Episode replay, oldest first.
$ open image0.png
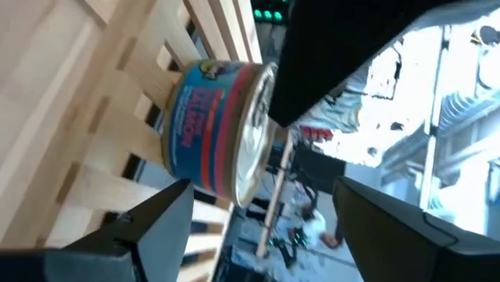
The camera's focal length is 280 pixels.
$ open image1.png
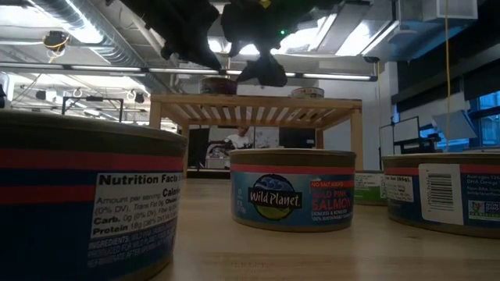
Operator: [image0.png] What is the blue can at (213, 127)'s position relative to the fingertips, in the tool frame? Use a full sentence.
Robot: In gripper coordinates, the offset from the fingertips to the blue can at (213, 127) is 19 mm left, 16 mm up and 33 mm forward.
